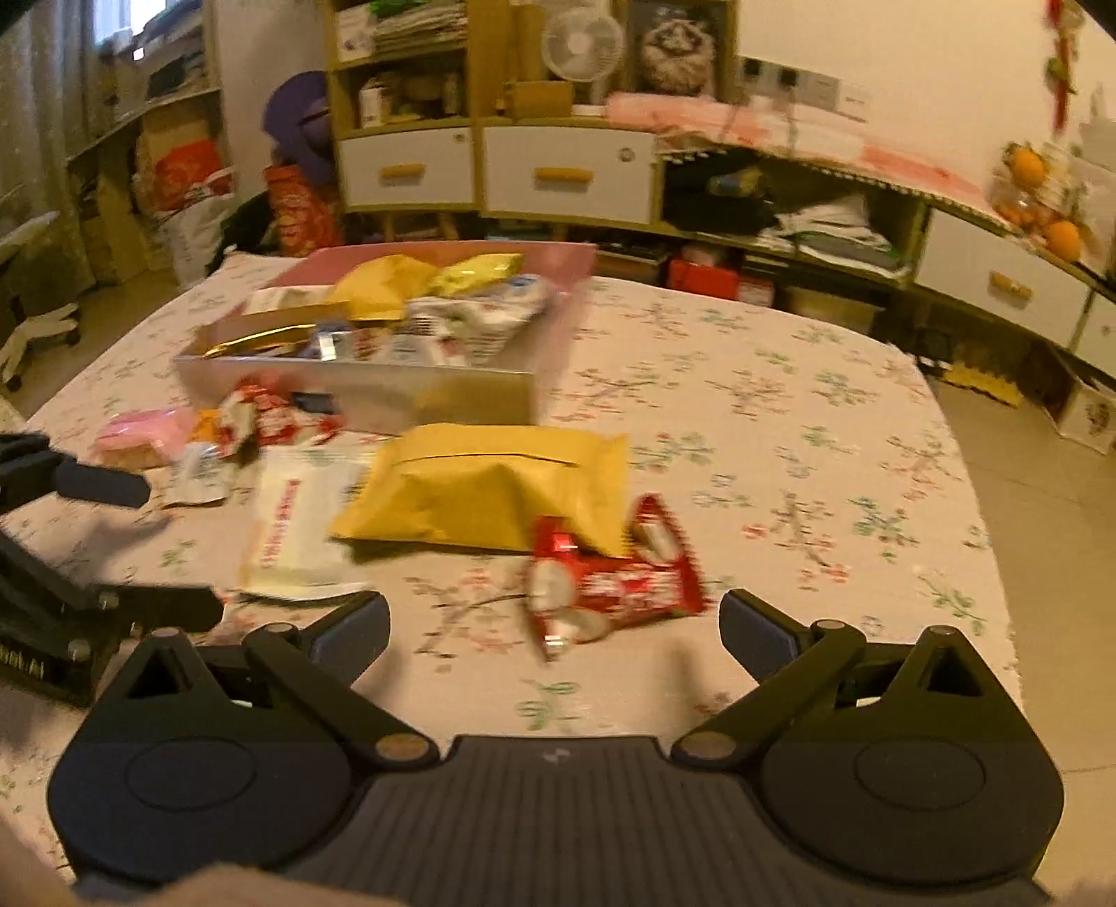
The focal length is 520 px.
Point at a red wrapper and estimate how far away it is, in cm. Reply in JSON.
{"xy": [614, 579], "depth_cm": 17.4}
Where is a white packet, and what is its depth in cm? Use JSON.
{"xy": [293, 524], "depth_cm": 20.6}
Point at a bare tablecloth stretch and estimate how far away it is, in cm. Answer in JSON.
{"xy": [767, 390], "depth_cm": 31.1}
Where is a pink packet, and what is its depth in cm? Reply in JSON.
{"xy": [142, 433], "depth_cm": 24.4}
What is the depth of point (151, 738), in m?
0.045
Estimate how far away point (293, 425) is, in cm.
25.5
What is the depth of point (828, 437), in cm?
27.6
